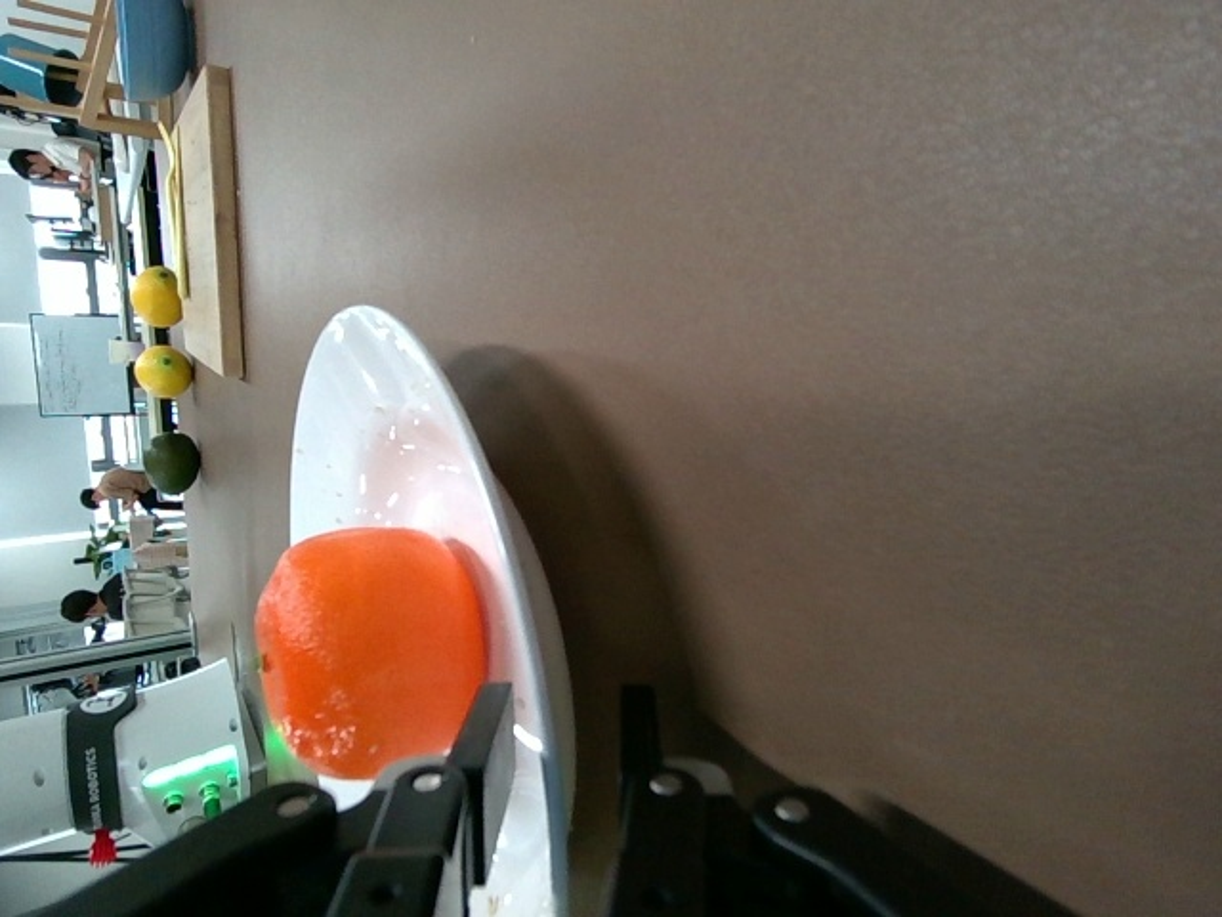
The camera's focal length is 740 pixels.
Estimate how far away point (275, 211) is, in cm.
46.2
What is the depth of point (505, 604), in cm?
20.2
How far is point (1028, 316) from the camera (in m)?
0.092
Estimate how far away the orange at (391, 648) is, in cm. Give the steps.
Physical size ≈ 5.7 cm
Edge pixels: (263, 664), (483, 638)
Size in pixels = √((483 - 263)² + (664 - 638)²) = 222 px
Distance from the camera = focal length · physical size / size in pixels = 740 · 5.7 / 222 = 19.0 cm
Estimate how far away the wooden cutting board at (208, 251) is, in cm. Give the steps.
Physical size ≈ 24.2 cm
Edge pixels: (200, 69), (214, 371)
Size in pixels = √((214 - 200)² + (371 - 69)²) = 302 px
Distance from the camera = focal length · physical size / size in pixels = 740 · 24.2 / 302 = 59.3 cm
